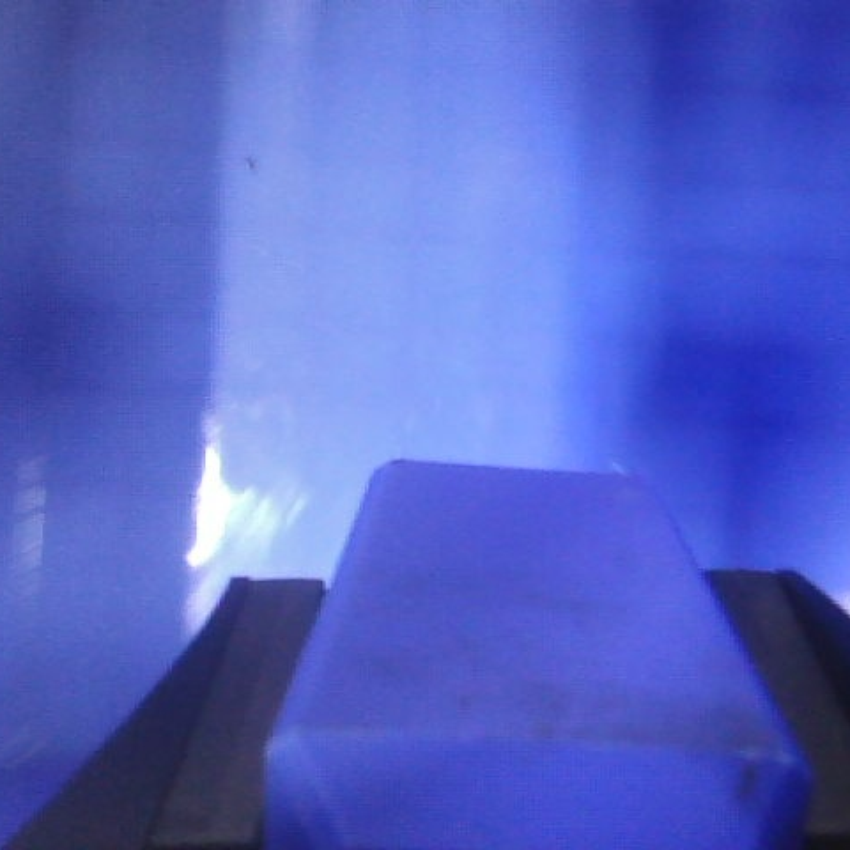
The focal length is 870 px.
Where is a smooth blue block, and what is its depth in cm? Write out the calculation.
Location: (526, 677)
Edges: (303, 656), (742, 656)
Apparent span = 742 − 303 = 439 px
Actual span ≈ 3.8 cm
Distance from the camera = focal length × actual span ÷ apparent span = 870 × 3.8 ÷ 439 = 7.5 cm
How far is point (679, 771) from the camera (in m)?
0.066
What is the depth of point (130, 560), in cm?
28.9
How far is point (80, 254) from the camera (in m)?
0.296
